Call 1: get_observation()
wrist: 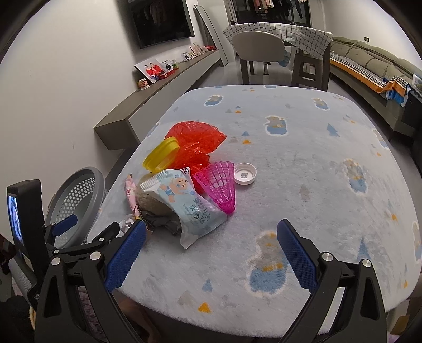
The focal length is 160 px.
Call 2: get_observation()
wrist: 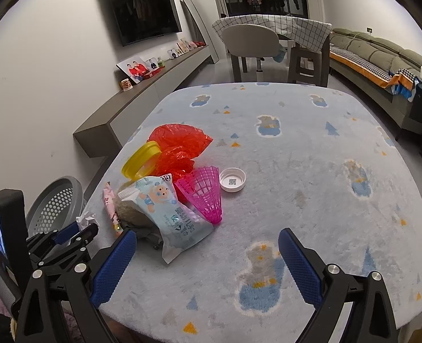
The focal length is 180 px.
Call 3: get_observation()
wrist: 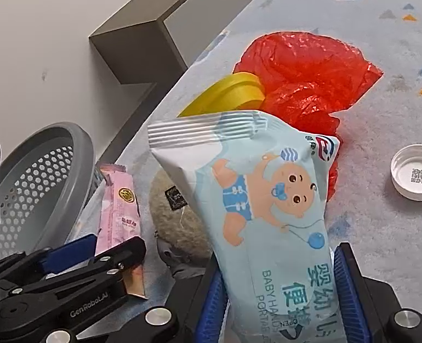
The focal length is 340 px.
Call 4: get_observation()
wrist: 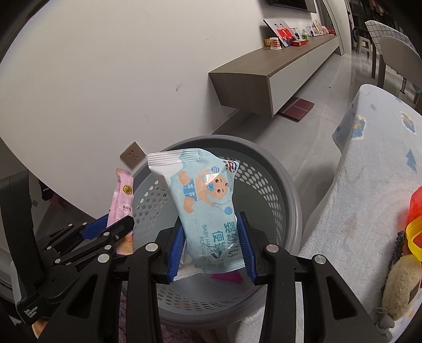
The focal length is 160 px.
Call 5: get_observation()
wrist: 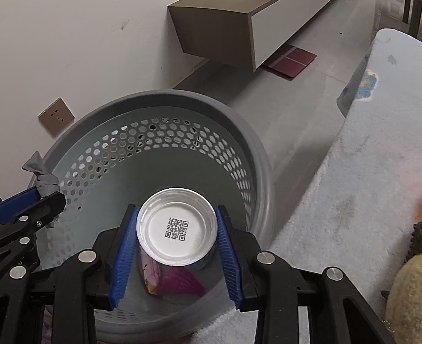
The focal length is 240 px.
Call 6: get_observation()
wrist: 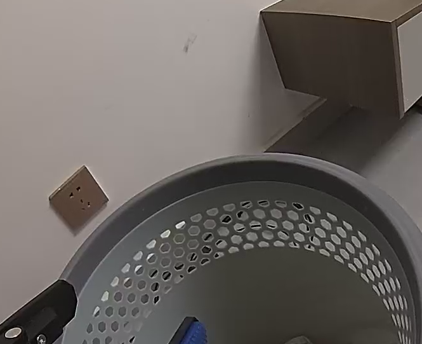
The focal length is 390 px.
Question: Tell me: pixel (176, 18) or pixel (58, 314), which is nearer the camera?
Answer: pixel (58, 314)

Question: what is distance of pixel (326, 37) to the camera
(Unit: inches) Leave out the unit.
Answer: 27.6

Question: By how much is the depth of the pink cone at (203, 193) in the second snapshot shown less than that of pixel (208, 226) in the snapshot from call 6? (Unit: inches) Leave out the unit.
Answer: 4.5

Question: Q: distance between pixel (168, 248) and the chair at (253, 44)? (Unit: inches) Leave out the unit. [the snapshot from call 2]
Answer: 44.6

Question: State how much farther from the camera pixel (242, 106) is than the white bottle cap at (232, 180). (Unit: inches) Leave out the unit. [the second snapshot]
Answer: 6.4

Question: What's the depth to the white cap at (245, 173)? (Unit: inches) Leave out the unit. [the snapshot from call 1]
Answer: 10.7

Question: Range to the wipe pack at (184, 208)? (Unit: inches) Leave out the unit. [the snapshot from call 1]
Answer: 7.7

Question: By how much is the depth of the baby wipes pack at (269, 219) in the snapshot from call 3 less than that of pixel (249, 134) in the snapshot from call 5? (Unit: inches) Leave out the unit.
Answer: 4.1

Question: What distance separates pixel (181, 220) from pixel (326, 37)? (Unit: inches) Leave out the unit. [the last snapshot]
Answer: 21.3

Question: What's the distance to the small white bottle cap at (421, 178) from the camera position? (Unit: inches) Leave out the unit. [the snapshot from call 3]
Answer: 7.5

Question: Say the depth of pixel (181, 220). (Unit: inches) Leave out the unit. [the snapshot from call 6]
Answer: 12.6

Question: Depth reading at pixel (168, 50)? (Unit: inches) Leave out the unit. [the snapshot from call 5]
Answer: 29.9

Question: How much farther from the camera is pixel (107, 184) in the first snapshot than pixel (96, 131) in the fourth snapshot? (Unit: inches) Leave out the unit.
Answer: 18.6

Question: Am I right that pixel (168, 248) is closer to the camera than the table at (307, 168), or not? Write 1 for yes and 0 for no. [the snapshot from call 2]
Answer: 1

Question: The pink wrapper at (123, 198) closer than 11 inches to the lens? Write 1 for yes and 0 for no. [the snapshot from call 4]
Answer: 1

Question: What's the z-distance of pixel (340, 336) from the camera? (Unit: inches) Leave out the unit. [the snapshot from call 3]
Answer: 3.9

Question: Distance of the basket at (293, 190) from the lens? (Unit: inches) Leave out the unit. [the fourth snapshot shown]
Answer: 6.1

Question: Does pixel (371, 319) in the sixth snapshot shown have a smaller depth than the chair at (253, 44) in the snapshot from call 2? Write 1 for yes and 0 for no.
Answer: 1

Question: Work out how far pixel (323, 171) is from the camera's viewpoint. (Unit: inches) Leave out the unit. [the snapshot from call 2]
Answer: 9.9

